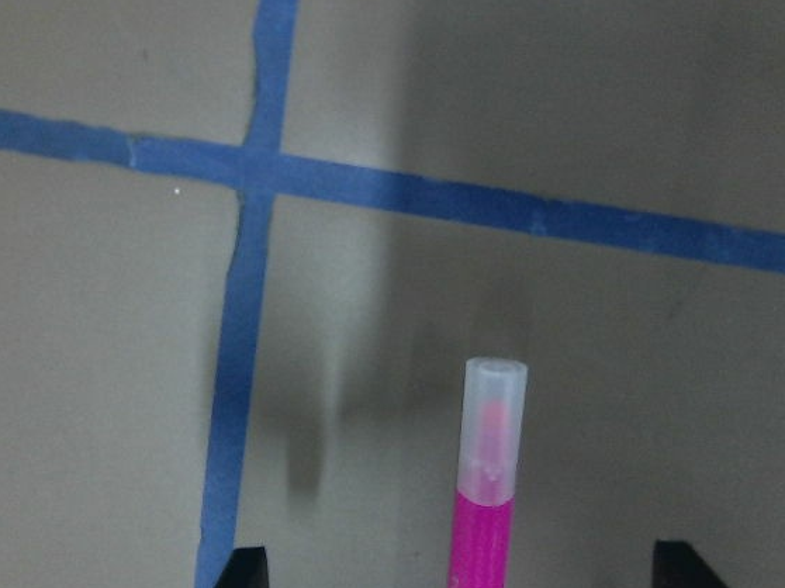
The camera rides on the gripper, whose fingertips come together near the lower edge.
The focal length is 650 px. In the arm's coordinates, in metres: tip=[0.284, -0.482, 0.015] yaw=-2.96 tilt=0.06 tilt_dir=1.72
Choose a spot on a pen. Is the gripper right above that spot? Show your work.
Pen: pixel (486, 552)
Going straight down, the gripper lands at: (451, 519)
Offset right in the picture ≈ 0.010 m
Offset up in the picture ≈ -0.009 m
Picture right, in the arm's axes = (cos(yaw), sin(yaw)) = (cos(-2.96), sin(-2.96)) = (-0.984, -0.181)
Picture up, in the arm's axes = (-sin(yaw), cos(yaw)) = (0.181, -0.984)
Move = offset right × picture right + offset up × picture up = 0.010 × (-0.984, -0.181) + (-0.009) × (0.181, -0.984) = (-0.011, 0.007) m
New position = tip + move = (0.284, -0.482) + (-0.011, 0.007) = (0.273, -0.475) m
Length of the move = √((-0.011)² + 0.007²) = 0.013 m
Lined up (within 0.02 m)? 0.013 < 0.02, so yes
